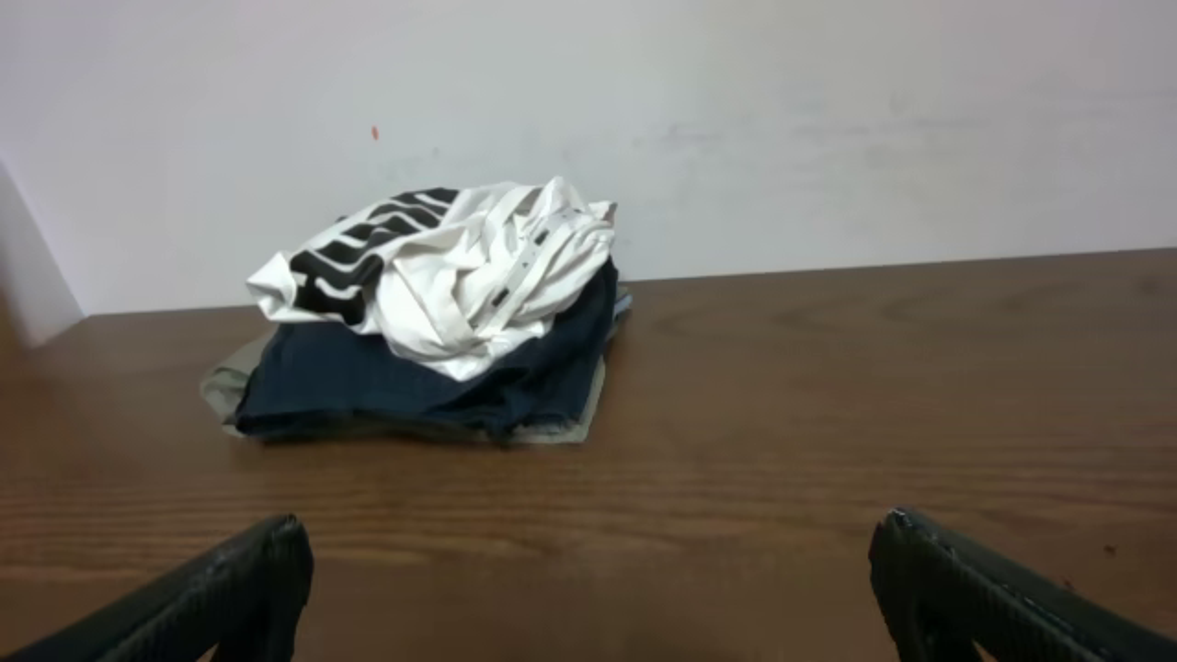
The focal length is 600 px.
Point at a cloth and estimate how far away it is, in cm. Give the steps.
Pixel: (447, 273)
Opposite edges: (258, 303), (598, 269)
Apparent span = √((598 - 258)² + (303 - 269)²) = 342 px
True span ≈ 23.6 cm
Distance = focal length · true span / apparent span = 600 · 23.6 / 342 = 41.4 cm
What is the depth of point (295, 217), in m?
0.59
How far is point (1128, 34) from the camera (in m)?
0.52
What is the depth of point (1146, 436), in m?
0.37
